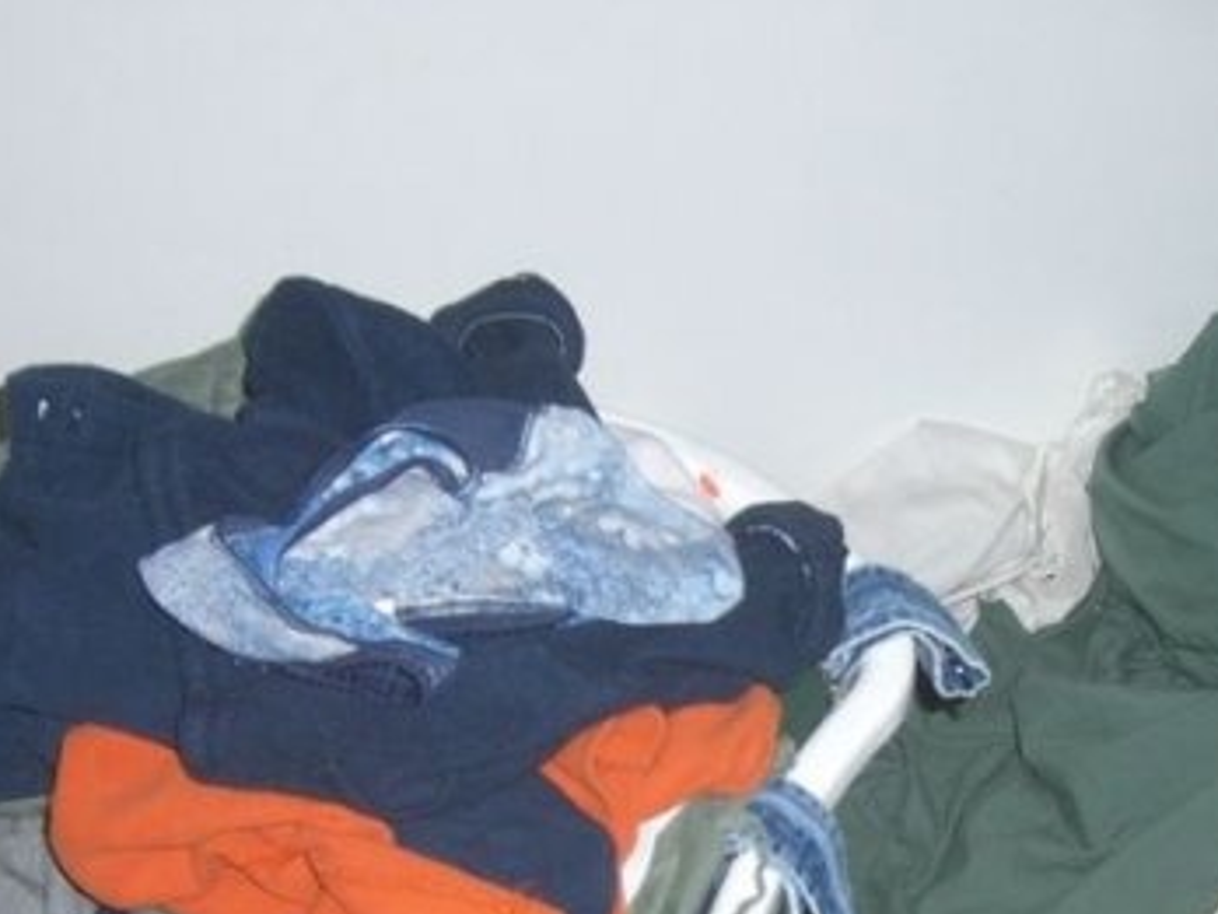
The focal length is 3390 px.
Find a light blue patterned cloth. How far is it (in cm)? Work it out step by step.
Position in the image: (449, 548)
Endpoints: (148, 583), (708, 513)
Span in pixels = sqrt((708 - 148)^2 + (583 - 513)^2) = 564 px
Actual span ≈ 28.3 cm
Distance from the camera = focal length * actual span / span in pixels = 3390 * 28.3 / 564 = 170.1 cm
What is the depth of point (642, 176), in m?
2.065
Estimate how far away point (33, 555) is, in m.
1.726
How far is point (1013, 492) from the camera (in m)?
2.298
